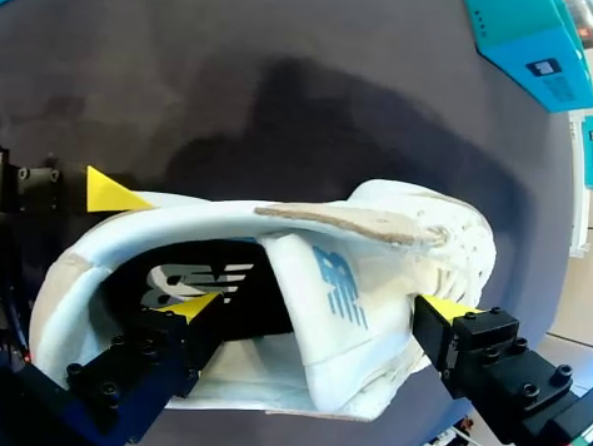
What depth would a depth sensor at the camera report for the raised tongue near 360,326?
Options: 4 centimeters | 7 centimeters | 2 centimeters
7 centimeters
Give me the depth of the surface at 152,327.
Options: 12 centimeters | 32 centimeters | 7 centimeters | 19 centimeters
7 centimeters
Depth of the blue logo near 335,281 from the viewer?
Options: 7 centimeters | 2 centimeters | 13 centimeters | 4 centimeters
7 centimeters
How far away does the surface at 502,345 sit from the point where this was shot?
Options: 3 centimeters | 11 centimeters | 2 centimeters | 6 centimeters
6 centimeters
